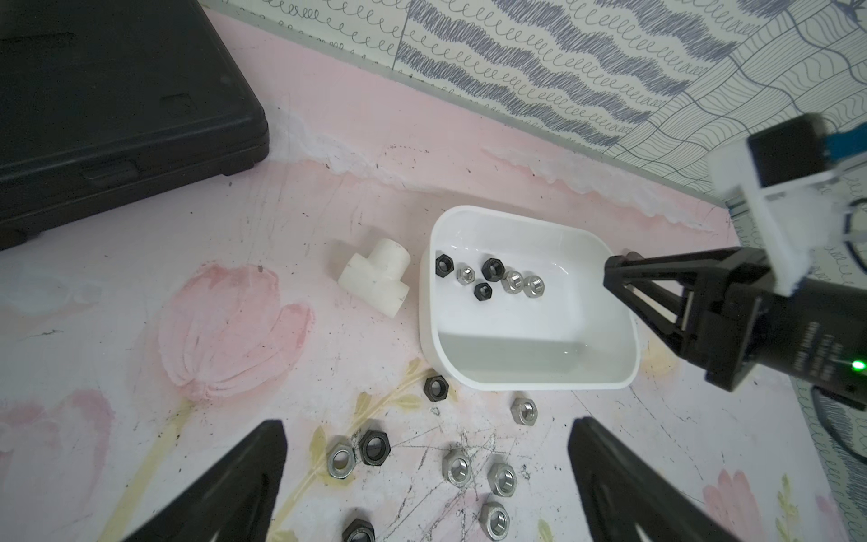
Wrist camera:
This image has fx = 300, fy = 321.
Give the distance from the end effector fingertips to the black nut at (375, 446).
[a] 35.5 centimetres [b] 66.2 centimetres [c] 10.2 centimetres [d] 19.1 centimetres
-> d
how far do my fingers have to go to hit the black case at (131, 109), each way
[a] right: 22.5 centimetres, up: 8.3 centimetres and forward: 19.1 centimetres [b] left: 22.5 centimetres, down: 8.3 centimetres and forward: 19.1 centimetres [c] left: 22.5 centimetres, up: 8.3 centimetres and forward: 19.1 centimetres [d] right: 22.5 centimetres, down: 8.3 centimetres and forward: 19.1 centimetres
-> c
